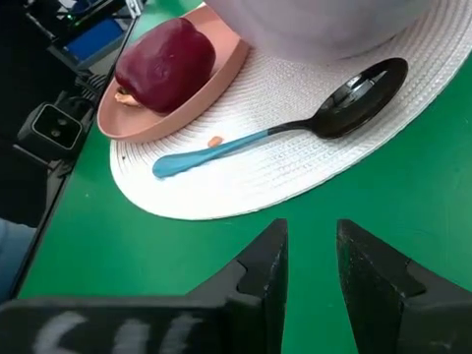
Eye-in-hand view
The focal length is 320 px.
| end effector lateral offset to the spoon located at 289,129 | Left by 0.4 cm. |
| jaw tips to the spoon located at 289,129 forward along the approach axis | 12.1 cm. |
